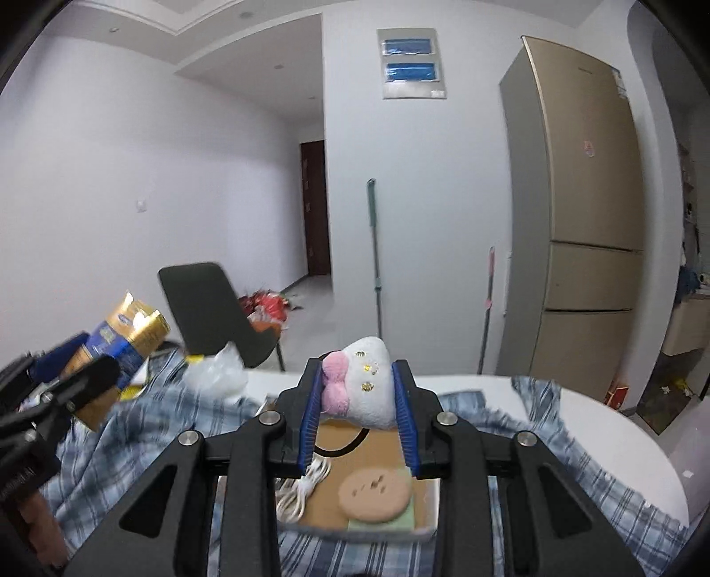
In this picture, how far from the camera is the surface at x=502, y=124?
1.039 m
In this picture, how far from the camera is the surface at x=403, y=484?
0.250 m
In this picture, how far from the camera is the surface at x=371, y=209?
1.320 m
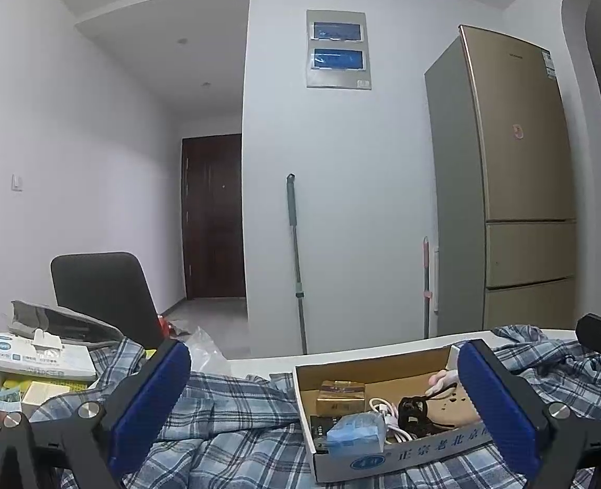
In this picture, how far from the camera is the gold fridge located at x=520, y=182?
1.014 m
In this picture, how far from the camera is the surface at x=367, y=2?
1.455 m
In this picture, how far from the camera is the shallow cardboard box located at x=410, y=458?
0.233 m
